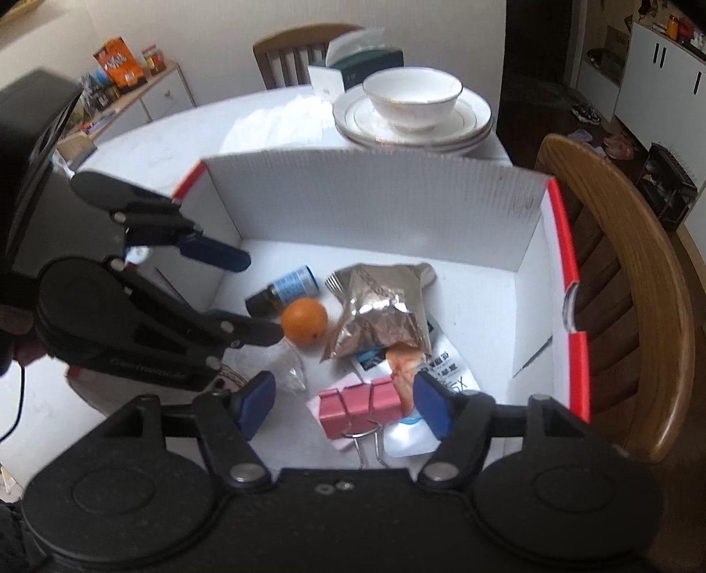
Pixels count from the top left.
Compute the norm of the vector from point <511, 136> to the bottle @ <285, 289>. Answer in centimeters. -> 194.4 centimetres
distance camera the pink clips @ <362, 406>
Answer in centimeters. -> 19.2 centimetres
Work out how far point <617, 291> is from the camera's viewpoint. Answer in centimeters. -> 31.3 centimetres
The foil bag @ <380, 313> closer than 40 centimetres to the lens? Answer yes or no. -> yes
